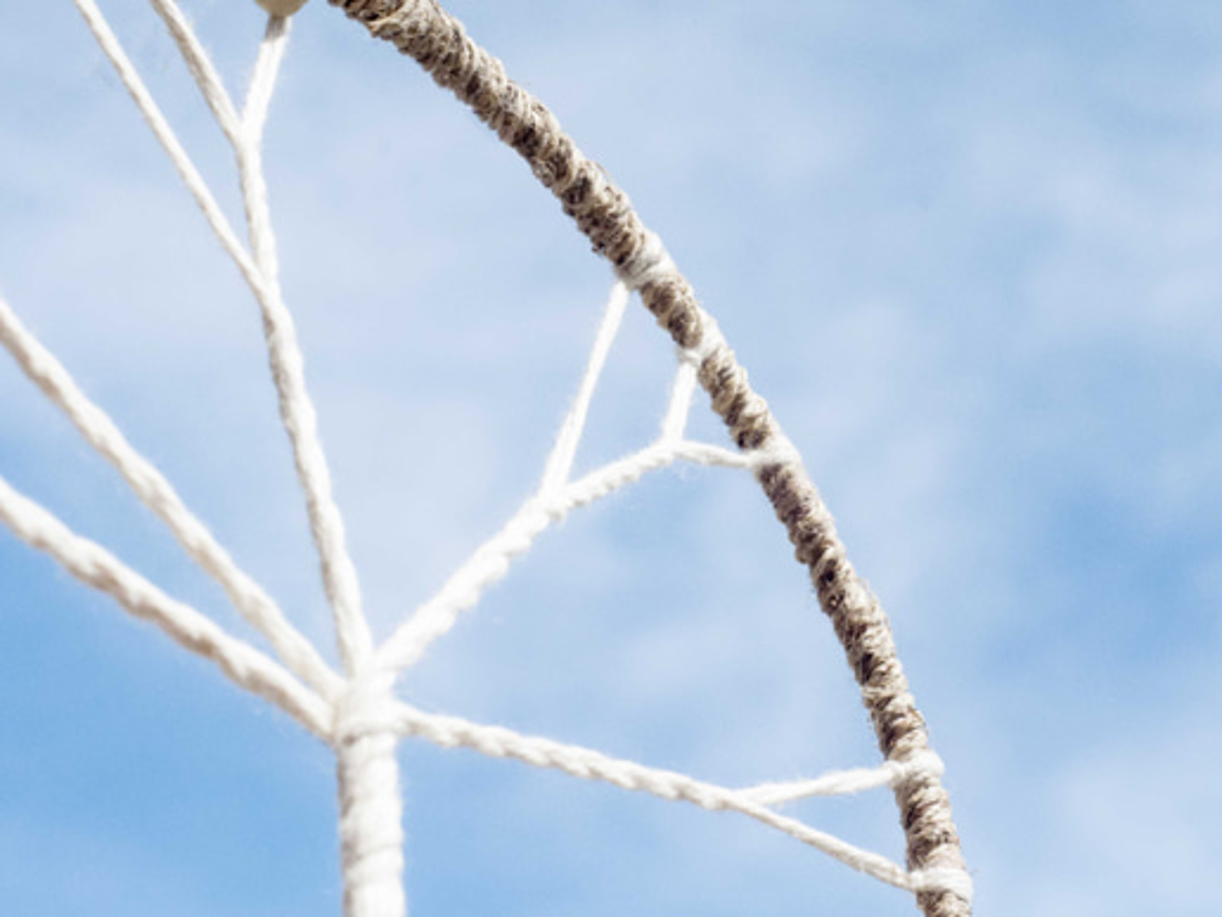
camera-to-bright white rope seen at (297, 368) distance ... 30 centimetres
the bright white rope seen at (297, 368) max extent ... 9 centimetres
